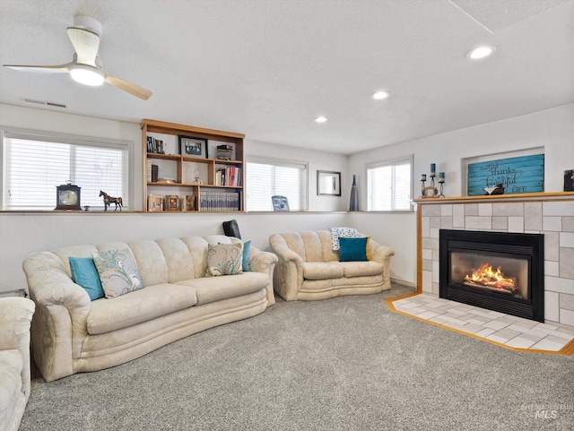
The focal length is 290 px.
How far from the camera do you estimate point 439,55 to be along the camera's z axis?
2.21m

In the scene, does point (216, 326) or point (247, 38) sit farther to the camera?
point (216, 326)

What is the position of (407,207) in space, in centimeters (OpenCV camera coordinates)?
(203, -14, 496)

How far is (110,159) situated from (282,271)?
271cm

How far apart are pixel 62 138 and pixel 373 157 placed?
4.70 meters

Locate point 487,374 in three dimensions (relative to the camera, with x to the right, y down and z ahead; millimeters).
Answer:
(1457, 1154, 2143)

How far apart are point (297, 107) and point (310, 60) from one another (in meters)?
1.03

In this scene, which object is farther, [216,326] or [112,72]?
[216,326]

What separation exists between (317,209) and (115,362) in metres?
4.07

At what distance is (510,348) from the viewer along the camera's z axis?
2549mm

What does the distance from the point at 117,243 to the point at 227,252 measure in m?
1.16

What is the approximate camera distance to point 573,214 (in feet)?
9.79

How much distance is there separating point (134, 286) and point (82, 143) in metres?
2.10

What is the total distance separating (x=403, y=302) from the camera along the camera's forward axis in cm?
385

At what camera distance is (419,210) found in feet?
14.5

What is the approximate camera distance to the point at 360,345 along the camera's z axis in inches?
102

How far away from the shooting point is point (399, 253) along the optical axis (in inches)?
193

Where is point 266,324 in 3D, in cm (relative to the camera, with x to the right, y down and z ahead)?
(-21, 115, 311)

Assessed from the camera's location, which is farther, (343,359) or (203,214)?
(203,214)

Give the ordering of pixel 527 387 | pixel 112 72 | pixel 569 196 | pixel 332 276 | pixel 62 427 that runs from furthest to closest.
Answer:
pixel 332 276
pixel 569 196
pixel 112 72
pixel 527 387
pixel 62 427

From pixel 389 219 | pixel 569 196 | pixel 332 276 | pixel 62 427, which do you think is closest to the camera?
pixel 62 427

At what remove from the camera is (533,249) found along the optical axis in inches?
128

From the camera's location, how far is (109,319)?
2.21 metres
